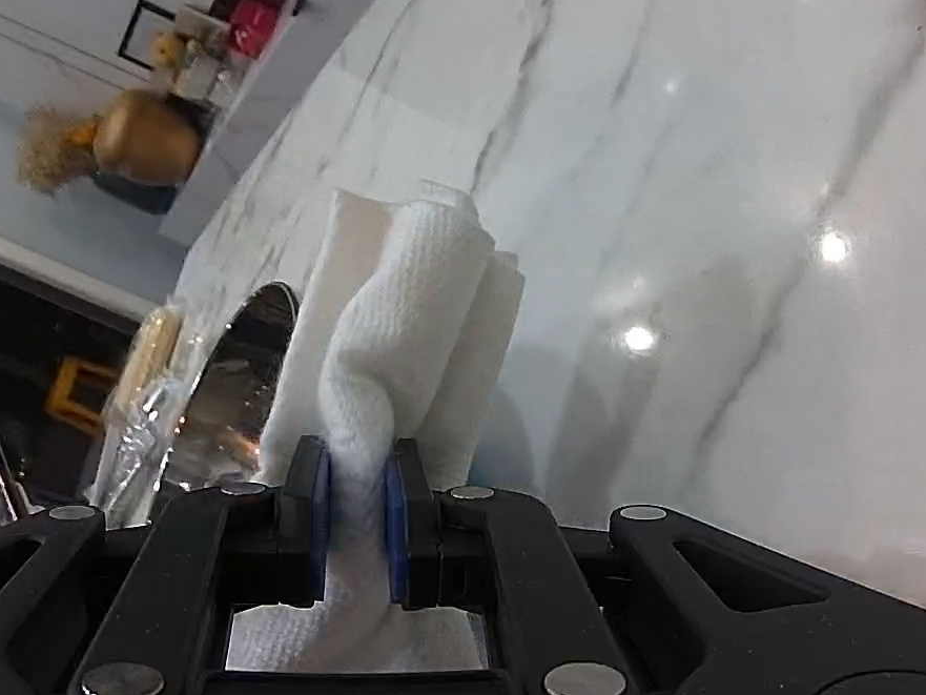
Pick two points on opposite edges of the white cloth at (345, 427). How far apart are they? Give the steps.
True size ~ 4.0 cm
Opposite edges: (268, 419), (475, 442)
Apparent size = sqrt((475 - 268)**2 + (442 - 419)**2) = 208 px
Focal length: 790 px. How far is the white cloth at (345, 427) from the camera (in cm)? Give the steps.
Depth = focal length * true size / apparent size = 790 * 4.0 / 208 = 15.2 cm
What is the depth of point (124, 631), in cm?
6.2
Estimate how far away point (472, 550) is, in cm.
9.3
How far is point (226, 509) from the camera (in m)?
0.096
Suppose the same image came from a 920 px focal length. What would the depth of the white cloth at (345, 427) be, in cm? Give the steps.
Depth = focal length * true size / apparent size = 920 * 4.0 / 208 = 17.7 cm
